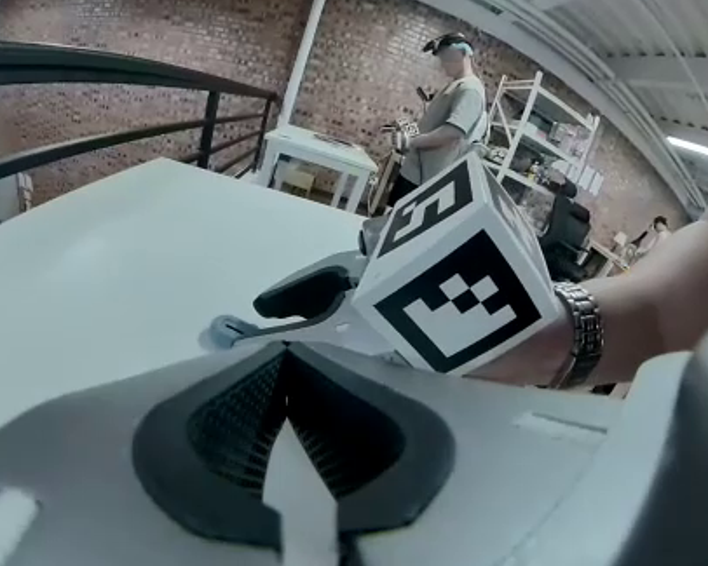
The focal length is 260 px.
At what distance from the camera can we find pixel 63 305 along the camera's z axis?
0.14 m

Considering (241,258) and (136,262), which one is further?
(241,258)

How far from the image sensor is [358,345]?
149 mm

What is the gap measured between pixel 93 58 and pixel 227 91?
3.175 ft

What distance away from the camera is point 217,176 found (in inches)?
18.78

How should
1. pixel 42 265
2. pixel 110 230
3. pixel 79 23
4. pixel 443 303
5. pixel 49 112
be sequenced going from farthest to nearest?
pixel 49 112, pixel 79 23, pixel 110 230, pixel 42 265, pixel 443 303

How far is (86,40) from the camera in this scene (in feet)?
3.89

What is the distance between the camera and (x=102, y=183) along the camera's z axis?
0.28 metres

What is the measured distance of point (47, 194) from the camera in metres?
2.18

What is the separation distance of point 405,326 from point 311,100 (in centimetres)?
282.0

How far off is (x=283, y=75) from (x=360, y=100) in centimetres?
83.6

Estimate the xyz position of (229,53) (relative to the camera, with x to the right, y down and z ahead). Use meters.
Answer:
(-1.159, -2.304, 1.794)

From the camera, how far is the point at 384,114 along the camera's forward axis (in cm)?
239.3

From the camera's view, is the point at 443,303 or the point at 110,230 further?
the point at 110,230

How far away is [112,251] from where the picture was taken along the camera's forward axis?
0.690 feet

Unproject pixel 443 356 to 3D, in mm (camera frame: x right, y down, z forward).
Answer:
(41, 34, 124)

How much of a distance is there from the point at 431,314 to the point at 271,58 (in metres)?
2.95

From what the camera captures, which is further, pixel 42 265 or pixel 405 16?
pixel 405 16

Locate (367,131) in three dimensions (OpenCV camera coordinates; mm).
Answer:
(198, -1553, 2484)

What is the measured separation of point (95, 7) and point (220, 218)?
404.5 cm

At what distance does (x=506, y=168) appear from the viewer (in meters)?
2.23

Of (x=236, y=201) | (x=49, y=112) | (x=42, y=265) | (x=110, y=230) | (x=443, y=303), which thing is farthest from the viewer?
(x=49, y=112)

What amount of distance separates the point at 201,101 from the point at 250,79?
2.022ft
